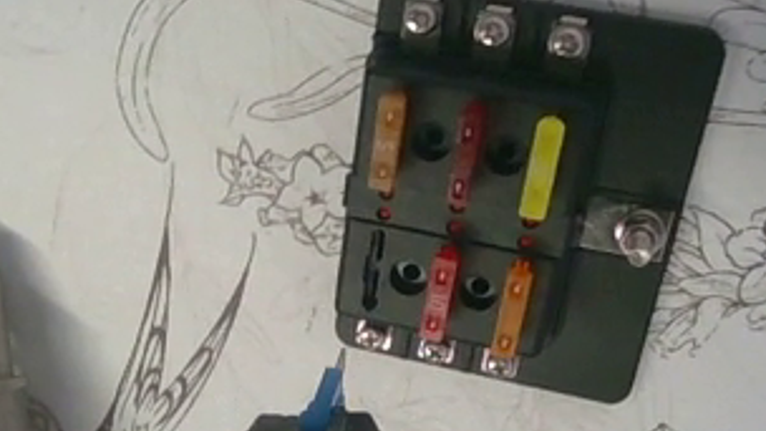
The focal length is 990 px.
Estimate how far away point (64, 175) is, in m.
0.249
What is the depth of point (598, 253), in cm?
21.7
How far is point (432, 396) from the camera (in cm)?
24.7
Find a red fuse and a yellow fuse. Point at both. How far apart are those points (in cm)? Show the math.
Red fuse: at (447, 268), depth ≈ 20.1 cm
Yellow fuse: at (553, 132), depth ≈ 18.6 cm
Difference in the image plane ≈ 3.1 cm
Depth difference = 20.1 − 18.6 = 1.5 cm
Distance = √(difference in the image plane² + depth difference²) = √(3.1² + 1.5²) = 3.4 cm
